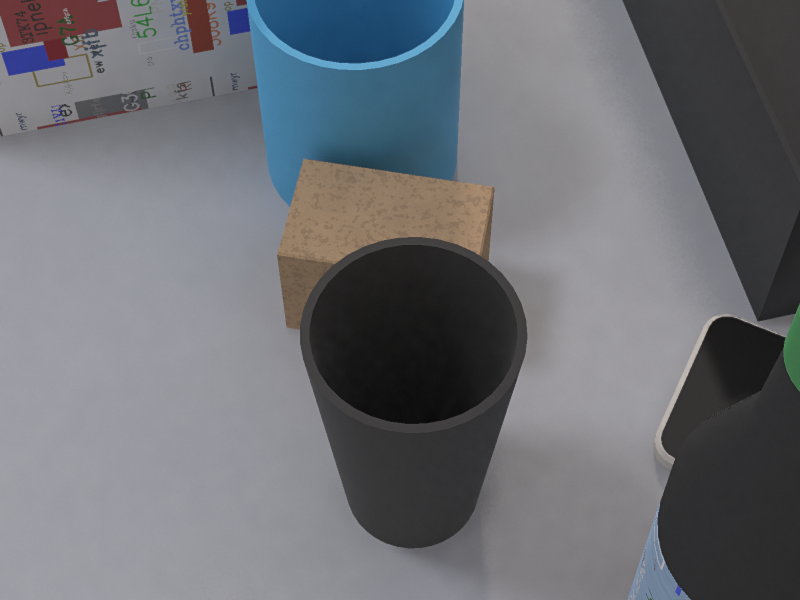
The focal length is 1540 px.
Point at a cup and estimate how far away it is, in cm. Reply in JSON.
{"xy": [413, 367], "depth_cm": 54.3}
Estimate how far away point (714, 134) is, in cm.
61.0
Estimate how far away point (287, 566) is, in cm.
55.1
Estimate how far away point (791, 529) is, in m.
0.382
